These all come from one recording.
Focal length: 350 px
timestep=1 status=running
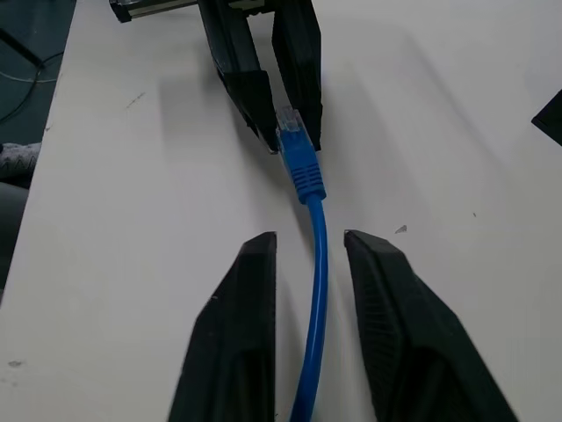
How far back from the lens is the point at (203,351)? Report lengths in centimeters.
6.1

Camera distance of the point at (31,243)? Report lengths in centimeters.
14.6

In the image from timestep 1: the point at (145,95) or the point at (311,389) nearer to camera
point at (311,389)

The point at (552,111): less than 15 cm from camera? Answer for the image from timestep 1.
No

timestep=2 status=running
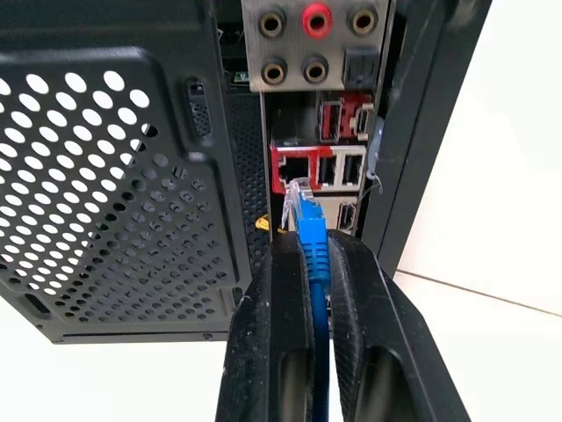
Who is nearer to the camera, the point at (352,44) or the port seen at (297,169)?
point at (352,44)

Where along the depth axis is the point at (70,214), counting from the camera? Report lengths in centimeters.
13.4

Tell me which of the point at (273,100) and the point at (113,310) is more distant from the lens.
point at (113,310)

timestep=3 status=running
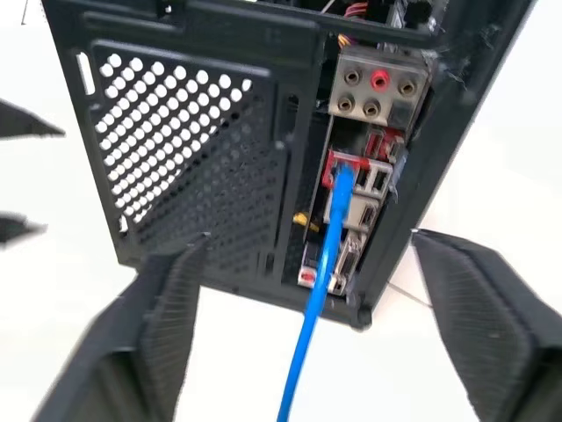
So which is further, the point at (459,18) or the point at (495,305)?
point at (459,18)

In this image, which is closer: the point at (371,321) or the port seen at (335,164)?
port seen at (335,164)

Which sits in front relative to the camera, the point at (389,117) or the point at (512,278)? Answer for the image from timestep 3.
point at (512,278)

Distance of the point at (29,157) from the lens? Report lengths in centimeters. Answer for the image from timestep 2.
11.6

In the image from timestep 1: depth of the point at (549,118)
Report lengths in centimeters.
18.8

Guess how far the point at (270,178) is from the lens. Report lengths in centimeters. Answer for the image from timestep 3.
17.9

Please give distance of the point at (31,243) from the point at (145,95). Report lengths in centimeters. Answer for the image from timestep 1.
9.5

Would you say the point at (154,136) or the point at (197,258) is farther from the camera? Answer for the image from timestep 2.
point at (197,258)

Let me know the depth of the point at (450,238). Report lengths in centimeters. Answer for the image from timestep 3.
8.8

